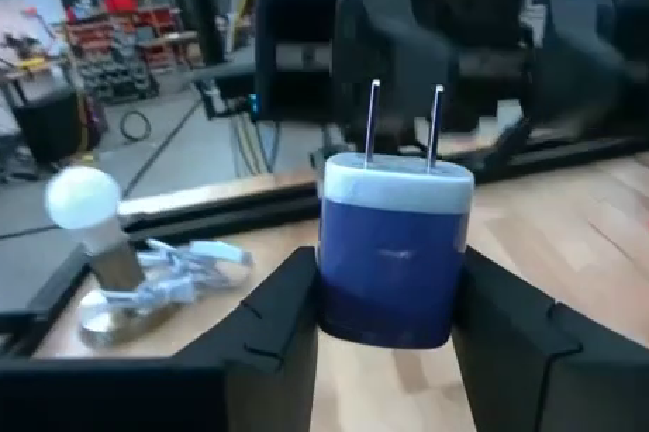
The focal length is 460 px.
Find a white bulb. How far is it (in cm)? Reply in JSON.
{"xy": [82, 187], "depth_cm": 38.4}
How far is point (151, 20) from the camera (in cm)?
467.8
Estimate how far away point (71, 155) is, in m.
3.722
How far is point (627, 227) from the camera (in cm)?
43.7
